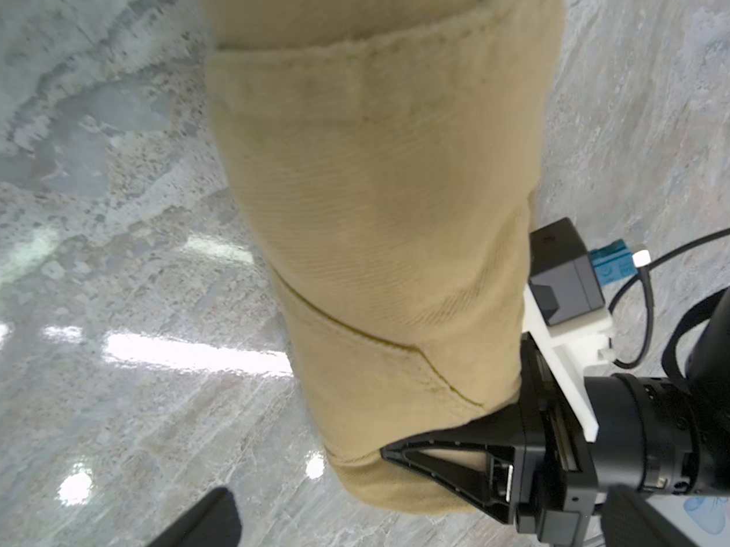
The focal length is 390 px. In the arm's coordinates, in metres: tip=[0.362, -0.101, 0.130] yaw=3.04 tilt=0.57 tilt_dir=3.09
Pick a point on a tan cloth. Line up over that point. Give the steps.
Tan cloth: pixel (381, 74)
Where the gripper would land: (347, 388)
Error right in the picture ≈ -0.002 m
Error up in the picture ≈ 0.088 m
Picture right, in the arm's axes = (cos(yaw), sin(yaw)) = (cos(3.04), sin(3.04)) = (-0.995, 0.101)
Picture up, in the arm's axes = (-sin(yaw), cos(yaw)) = (-0.101, -0.995)
Move = error right × picture right + error up × picture up = -0.002 × (-0.995, 0.101) + 0.088 × (-0.101, -0.995) = (-0.007, -0.088) m
Target = tip + move = (0.362, -0.101) + (-0.007, -0.088) = (0.355, -0.189) m
Distance to move = √((-0.007)² + (-0.088)²) = 0.088 m
Already lined up (within 0.02 m)? 0.088 ≥ 0.02, so no
